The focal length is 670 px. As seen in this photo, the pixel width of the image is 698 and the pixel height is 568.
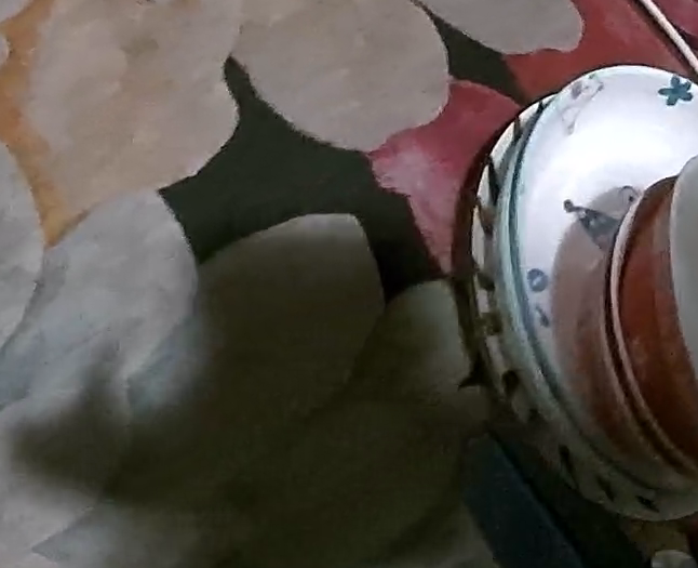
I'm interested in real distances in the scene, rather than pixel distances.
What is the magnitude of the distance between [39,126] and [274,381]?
140 mm

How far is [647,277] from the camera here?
187 millimetres

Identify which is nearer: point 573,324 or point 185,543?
point 185,543

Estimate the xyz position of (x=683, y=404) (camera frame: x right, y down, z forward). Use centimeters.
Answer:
(9.8, 3.5, 17.3)

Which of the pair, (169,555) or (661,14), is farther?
(661,14)

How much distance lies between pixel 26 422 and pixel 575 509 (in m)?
0.190

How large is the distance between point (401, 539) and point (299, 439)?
0.056 meters

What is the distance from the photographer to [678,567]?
0.079 metres

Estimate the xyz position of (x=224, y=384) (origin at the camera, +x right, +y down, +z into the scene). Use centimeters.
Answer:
(-4.5, 3.7, 23.8)

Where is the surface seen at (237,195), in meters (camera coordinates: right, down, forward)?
(-0.044, -0.035, 0.261)

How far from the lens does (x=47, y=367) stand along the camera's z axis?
21.9 cm

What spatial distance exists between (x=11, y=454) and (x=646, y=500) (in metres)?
0.238

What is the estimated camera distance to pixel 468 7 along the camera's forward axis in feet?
1.095

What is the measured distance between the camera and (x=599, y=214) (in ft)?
0.915

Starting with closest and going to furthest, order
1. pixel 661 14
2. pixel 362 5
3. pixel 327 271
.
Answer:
pixel 327 271 < pixel 362 5 < pixel 661 14

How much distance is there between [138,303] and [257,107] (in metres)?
0.100

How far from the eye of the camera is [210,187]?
10.19 inches

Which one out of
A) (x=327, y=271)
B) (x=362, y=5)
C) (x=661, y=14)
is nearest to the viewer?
(x=327, y=271)

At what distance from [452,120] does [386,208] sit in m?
0.061

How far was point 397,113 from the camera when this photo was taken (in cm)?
29.7

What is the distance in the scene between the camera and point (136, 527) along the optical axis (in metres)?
0.214

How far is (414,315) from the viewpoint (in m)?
0.269
